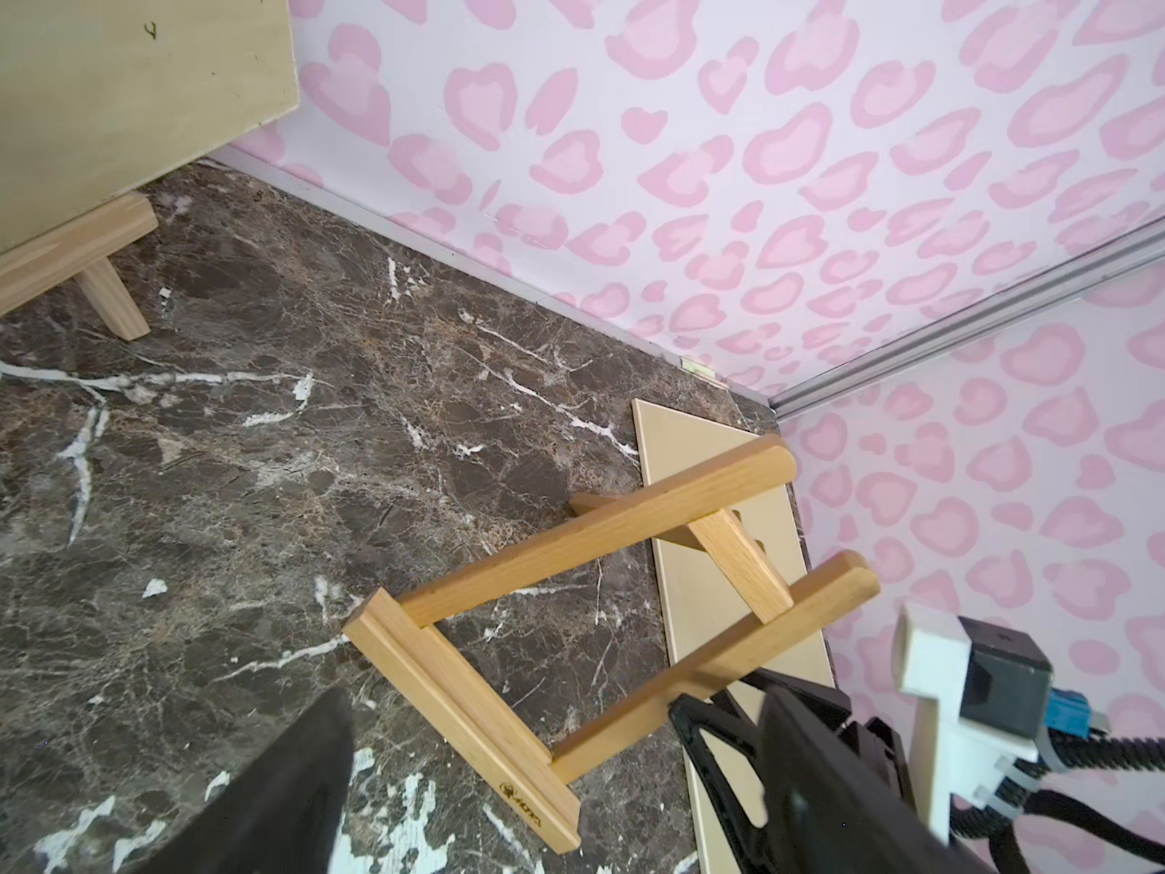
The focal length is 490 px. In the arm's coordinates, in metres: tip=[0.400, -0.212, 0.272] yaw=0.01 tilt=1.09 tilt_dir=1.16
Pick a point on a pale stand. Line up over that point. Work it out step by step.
Pale stand: pixel (22, 279)
Where the gripper would land: (274, 709)
Gap right in the image ≈ -0.149 m
Gap up in the image ≈ 0.153 m
Image right, in the arm's axes = (cos(yaw), sin(yaw)) = (cos(0.01), sin(0.01)) = (1.000, 0.010)
Image up, in the arm's axes = (-sin(yaw), cos(yaw)) = (-0.010, 1.000)
Move = gap right * image right + gap up * image up = -0.149 * (1.000, 0.010) + 0.153 * (-0.010, 1.000) = (-0.151, 0.152) m
New position = tip + move = (0.400, -0.212) + (-0.151, 0.152) = (0.249, -0.060) m
Length of the move = sqrt((-0.151)^2 + 0.152^2) = 0.214 m
Lined up before the move (within 0.02 m)? 0.214 >= 0.02, so no
